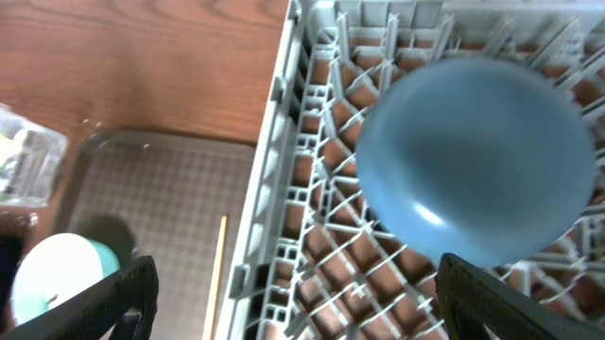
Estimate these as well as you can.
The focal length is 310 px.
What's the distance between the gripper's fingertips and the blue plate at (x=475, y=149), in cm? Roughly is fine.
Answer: 21 centimetres
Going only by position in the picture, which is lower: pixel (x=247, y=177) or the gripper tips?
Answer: the gripper tips
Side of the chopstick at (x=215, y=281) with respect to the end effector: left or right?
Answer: left
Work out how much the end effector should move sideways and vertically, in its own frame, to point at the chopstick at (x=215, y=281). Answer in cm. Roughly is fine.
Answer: left by 10 centimetres / down by 21 centimetres
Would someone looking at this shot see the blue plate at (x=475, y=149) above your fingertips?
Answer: yes
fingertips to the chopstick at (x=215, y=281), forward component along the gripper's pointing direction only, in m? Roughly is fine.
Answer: 0.21 metres
